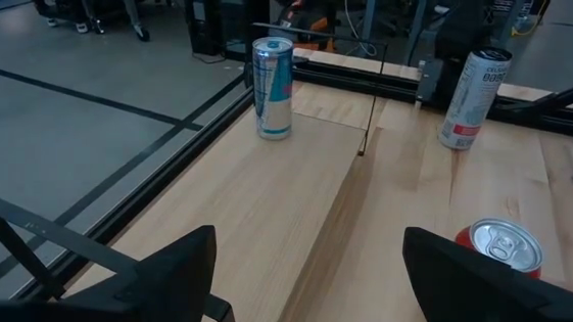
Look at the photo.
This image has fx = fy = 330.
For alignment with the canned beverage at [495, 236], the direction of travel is right.
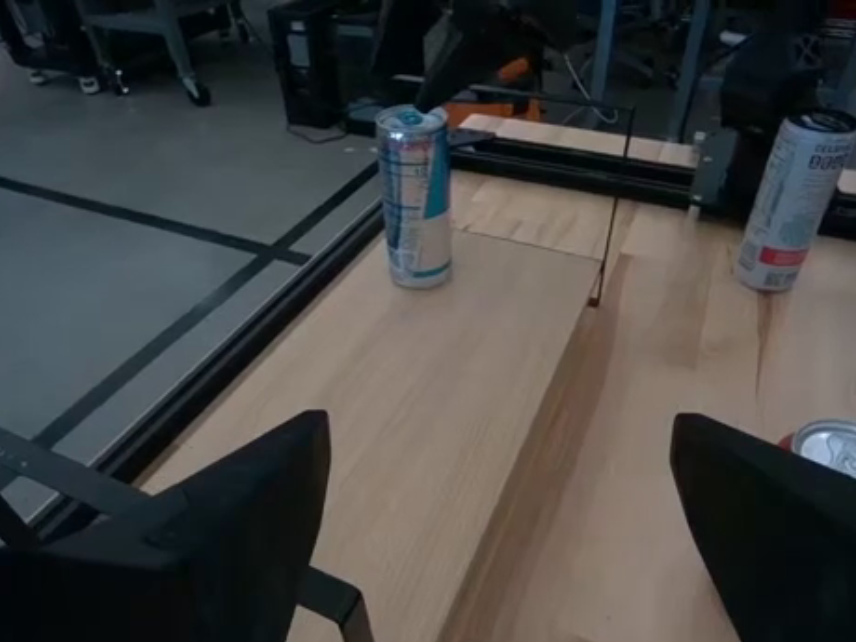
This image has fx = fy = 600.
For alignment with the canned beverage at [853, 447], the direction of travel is right.
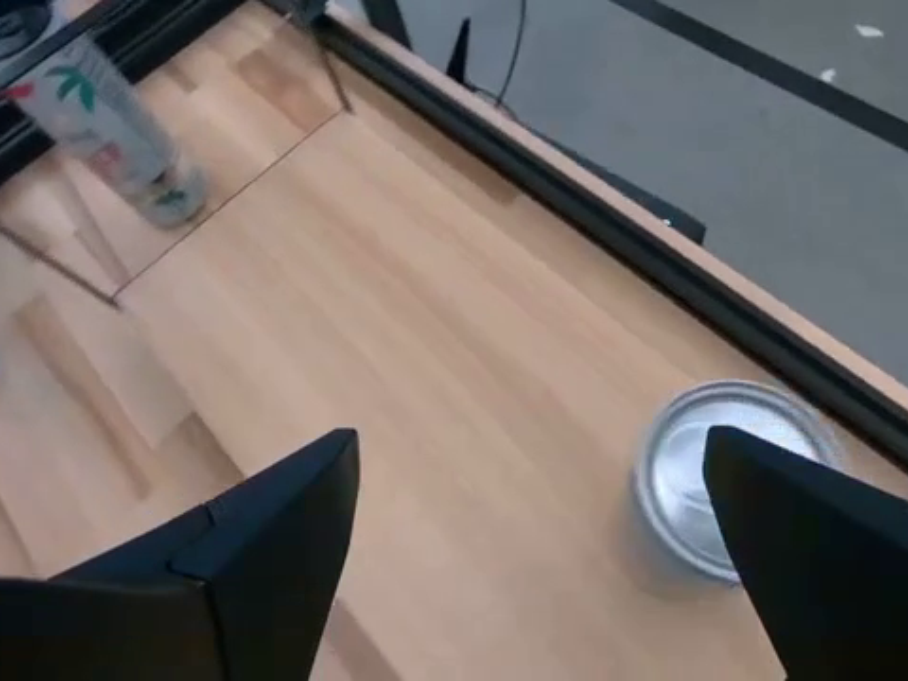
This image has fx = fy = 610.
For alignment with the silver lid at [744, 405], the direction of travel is right.
